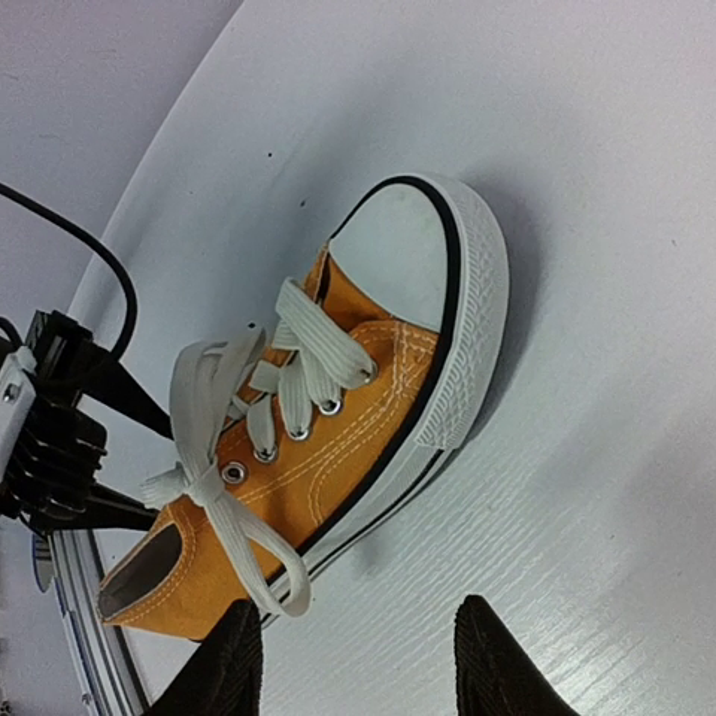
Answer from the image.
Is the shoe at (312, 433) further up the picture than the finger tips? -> Yes.
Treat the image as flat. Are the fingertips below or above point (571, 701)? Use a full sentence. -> In the image, the fingertips are above point (571, 701).
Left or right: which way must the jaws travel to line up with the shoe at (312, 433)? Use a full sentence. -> Aligning the TCP with the shoe at (312, 433) requires a shift to the left.
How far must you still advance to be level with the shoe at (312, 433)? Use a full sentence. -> The approach depth from the fingertips to the shoe at (312, 433) is about 0.09 m.
